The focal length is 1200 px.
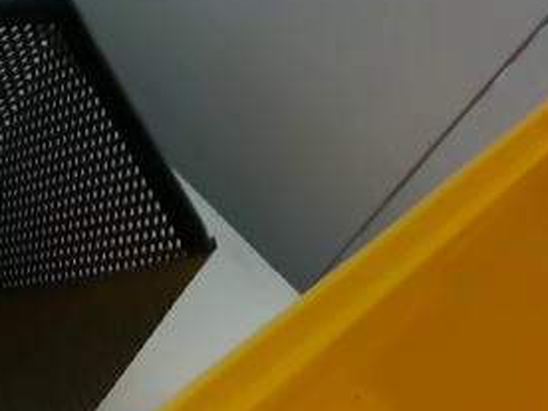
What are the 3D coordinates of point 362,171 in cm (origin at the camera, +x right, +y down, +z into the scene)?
(3.1, -1.2, 42.3)

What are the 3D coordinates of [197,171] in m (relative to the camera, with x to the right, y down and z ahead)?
(-0.029, -0.013, 0.461)

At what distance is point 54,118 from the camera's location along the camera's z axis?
27.9cm

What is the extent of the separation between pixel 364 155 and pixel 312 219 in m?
0.04

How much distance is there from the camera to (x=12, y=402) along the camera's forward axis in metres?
0.25

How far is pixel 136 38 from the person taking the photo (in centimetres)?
44.8

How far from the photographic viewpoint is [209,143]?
0.45m

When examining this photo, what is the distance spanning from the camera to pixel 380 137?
0.41m

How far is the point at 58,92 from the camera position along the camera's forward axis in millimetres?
276

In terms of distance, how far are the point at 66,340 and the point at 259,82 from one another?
206 millimetres

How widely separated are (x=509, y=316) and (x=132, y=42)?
0.596 ft

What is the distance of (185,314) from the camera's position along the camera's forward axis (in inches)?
14.82

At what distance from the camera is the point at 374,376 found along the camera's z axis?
37.2 cm

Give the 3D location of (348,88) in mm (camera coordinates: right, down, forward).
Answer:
(25, -40, 410)

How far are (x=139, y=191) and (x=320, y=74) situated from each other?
0.16 meters

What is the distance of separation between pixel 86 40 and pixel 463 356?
0.16 metres

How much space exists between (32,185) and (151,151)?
0.05 m

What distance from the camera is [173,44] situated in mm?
440
